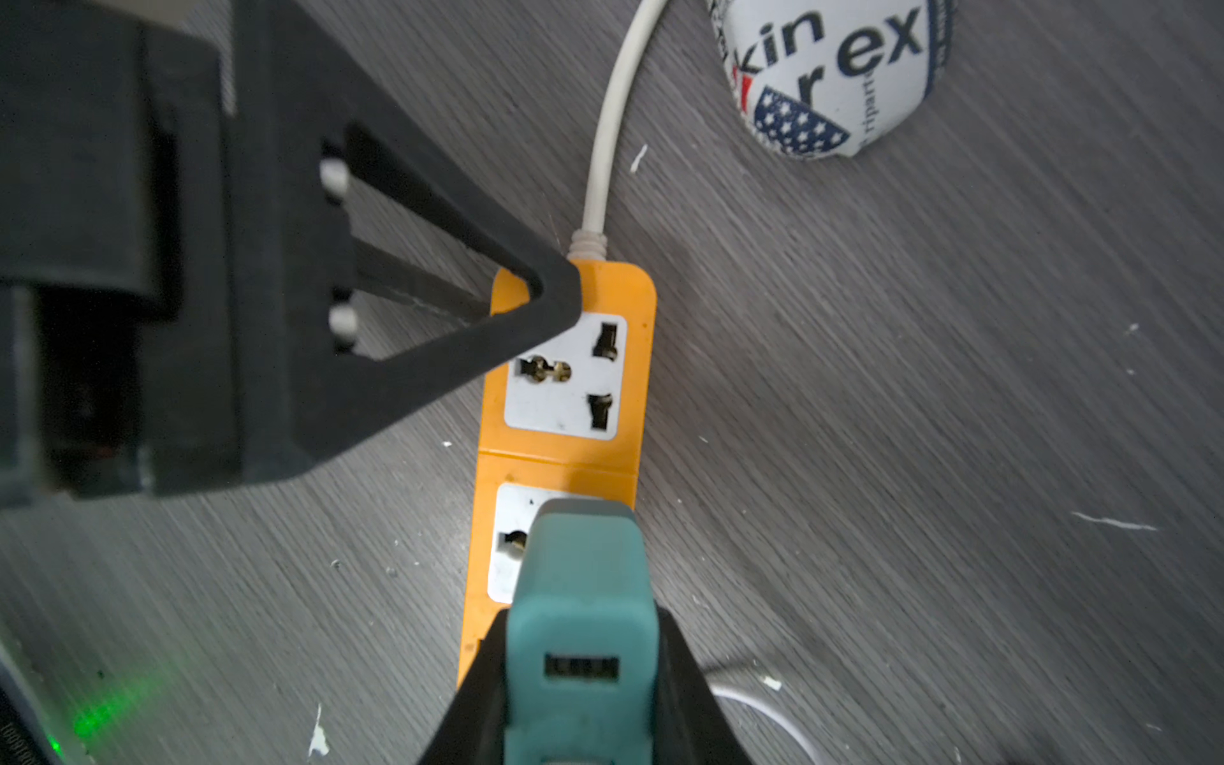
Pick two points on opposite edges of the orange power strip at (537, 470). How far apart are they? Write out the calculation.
Actual size ≈ 4.9 cm
Edge pixels: (477, 464), (638, 482)
Size in pixels = √((638 - 477)² + (482 - 464)²) = 162 px
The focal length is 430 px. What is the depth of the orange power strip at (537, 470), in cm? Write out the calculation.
Distance = focal length · actual size / size in pixels = 430 · 4.9 / 162 = 13.0 cm
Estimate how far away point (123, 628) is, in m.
0.19
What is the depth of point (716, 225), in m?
0.15
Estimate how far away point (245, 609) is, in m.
0.18
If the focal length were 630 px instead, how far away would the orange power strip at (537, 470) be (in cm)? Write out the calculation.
Distance = focal length · actual size / size in pixels = 630 · 4.9 / 162 = 19.1 cm
